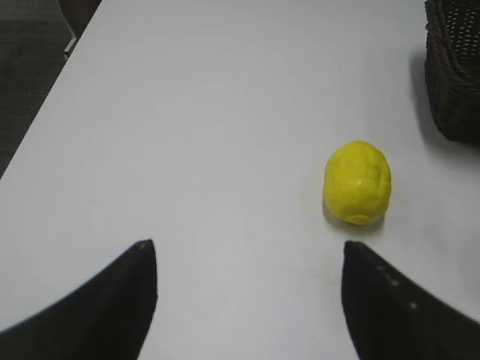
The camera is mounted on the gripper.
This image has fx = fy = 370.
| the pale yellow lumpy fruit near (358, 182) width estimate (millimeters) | 62 |
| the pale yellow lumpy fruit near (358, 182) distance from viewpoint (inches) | 13.6 |
